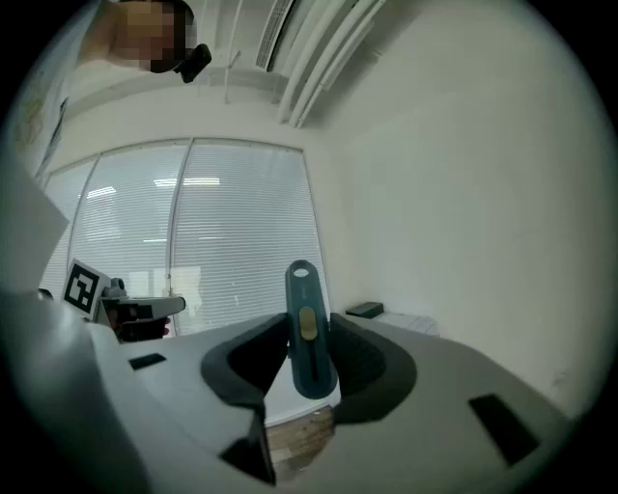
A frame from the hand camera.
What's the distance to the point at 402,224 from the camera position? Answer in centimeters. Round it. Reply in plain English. Along the camera's viewing axis, the point at 402,224 is 80 cm out.
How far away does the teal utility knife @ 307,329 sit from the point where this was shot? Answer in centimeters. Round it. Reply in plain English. The teal utility knife @ 307,329 appears at a camera distance of 10 cm.
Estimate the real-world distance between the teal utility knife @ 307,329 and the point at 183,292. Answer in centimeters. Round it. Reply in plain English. As the crow flies, the teal utility knife @ 307,329 to the point at 183,292 is 103 cm.
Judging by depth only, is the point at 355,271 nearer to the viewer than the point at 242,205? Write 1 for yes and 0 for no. 0
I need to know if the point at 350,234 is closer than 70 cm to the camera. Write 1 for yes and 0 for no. 0
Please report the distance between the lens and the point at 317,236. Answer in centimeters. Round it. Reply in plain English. Along the camera's viewing axis, the point at 317,236 is 117 cm out.
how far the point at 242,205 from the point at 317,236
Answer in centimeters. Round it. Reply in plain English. From the point at 242,205 to the point at 317,236 it is 62 cm.
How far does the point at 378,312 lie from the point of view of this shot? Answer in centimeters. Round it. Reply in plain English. The point at 378,312 appears at a camera distance of 89 cm.
